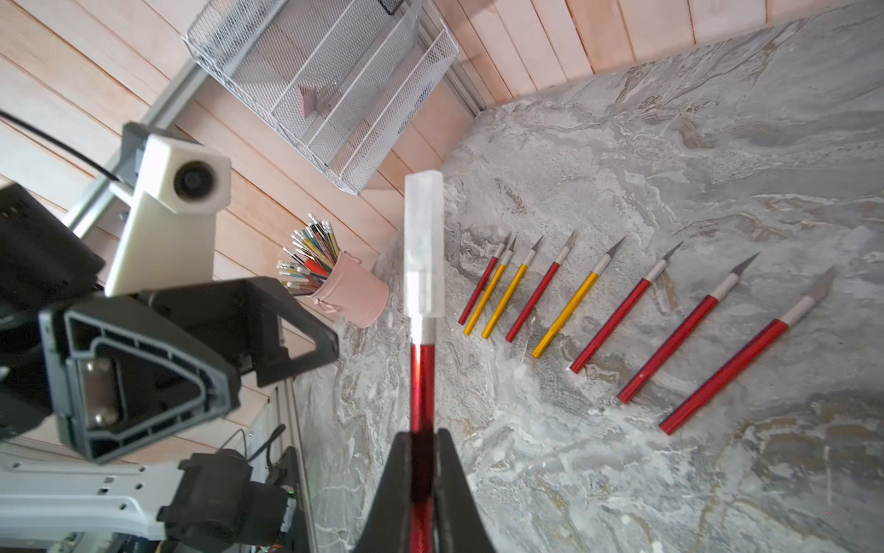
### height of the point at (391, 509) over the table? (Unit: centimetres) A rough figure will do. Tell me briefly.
Measured up from the table, the point at (391, 509) is at 22 cm.

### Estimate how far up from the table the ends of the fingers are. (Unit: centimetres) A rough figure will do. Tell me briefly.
The fingertips are 19 cm off the table.

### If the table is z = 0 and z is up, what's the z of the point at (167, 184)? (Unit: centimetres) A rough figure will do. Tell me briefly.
Measured up from the table, the point at (167, 184) is at 30 cm.

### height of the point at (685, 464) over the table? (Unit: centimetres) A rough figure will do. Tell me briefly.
The point at (685, 464) is 0 cm above the table.

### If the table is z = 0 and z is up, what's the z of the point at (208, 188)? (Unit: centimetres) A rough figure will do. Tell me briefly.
Measured up from the table, the point at (208, 188) is at 29 cm.

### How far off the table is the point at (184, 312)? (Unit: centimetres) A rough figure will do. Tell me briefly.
Relative to the table, the height of the point at (184, 312) is 26 cm.

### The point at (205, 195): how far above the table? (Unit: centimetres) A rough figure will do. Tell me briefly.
Relative to the table, the height of the point at (205, 195) is 28 cm.

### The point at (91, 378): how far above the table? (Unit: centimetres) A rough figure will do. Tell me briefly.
Relative to the table, the height of the point at (91, 378) is 28 cm.

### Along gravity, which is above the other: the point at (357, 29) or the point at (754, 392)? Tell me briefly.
The one that's higher is the point at (357, 29).

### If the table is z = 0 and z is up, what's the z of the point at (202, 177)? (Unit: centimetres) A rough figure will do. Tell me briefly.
Measured up from the table, the point at (202, 177) is at 29 cm.

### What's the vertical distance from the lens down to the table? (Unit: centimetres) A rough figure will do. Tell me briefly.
The lens's height over the table is 27 cm.

